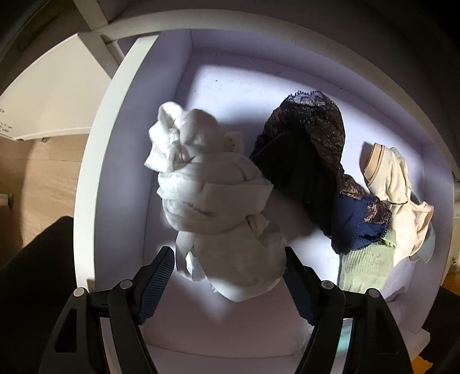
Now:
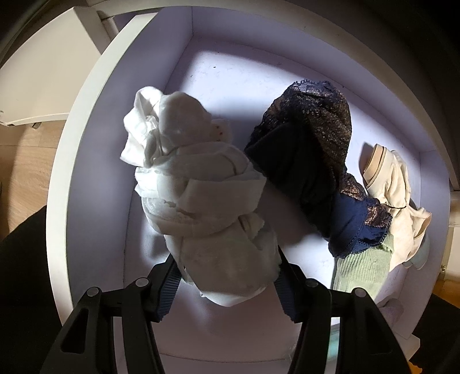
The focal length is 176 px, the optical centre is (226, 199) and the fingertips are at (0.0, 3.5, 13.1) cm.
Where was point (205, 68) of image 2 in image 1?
[208, 82]
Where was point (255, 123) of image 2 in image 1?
[258, 132]
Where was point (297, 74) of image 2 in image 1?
[295, 81]
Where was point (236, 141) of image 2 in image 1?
[246, 152]
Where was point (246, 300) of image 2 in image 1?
[257, 296]
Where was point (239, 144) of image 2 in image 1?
[247, 153]
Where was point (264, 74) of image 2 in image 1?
[264, 84]
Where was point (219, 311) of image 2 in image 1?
[231, 306]
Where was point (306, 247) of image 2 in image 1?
[311, 245]
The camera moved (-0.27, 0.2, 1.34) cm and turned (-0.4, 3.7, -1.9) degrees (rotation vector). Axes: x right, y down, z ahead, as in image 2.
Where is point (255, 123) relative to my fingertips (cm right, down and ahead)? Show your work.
Match in image 1: (258, 132)
Lens distortion: small
Corrected for the turn = (258, 132) rotated by (0.4, -3.7, 1.9) degrees = (249, 132)
Parallax in y = 132 - 123 = 9 px, too small to triangulate
Estimated depth ≈ 14.3 cm
Right of the camera ≈ 2.6 cm
Down from the camera ≈ -6.6 cm
Offset = (right, down, depth) - fingertips = (2.6, -6.6, 14.3) - (0.0, 3.5, 13.1) = (2.6, -10.1, 1.2) cm
If I closed now, would that point be between the fingertips? no
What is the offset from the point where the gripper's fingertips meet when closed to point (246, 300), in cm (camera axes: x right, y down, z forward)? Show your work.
Match in image 1: (257, 296)
Lens distortion: too large to triangulate
Estimated depth ≈ 14.4 cm
Right of the camera ≈ 1.9 cm
Down from the camera ≈ 9.5 cm
Offset = (right, down, depth) - fingertips = (1.9, 9.5, 14.4) - (0.0, 3.5, 13.1) = (1.9, 6.0, 1.3) cm
If I closed now, would that point be between the fingertips? no
